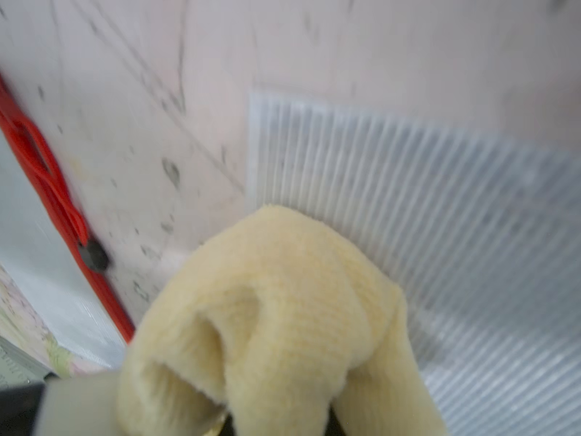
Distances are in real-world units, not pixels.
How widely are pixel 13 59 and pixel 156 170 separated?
72 millimetres

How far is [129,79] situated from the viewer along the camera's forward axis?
7.5cm

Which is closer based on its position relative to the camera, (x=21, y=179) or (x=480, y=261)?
(x=480, y=261)

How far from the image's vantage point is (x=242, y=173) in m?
0.077

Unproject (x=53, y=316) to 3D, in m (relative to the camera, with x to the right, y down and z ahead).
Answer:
(-0.225, 0.087, 0.217)

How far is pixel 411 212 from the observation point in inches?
2.58

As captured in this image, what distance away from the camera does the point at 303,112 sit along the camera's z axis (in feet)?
0.205

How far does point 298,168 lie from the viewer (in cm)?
7.0

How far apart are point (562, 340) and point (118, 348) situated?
10.04 inches

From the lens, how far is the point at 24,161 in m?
0.109

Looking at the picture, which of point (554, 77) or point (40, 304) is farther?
point (40, 304)

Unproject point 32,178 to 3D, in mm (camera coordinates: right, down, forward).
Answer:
(-131, -19, 114)

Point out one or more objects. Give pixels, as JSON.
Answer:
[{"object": "pale yellow cloth", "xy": [269, 321]}]

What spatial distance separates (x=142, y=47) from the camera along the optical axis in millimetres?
69

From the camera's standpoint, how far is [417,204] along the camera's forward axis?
64mm

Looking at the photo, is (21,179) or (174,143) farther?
(21,179)

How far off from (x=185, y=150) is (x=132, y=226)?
55 millimetres
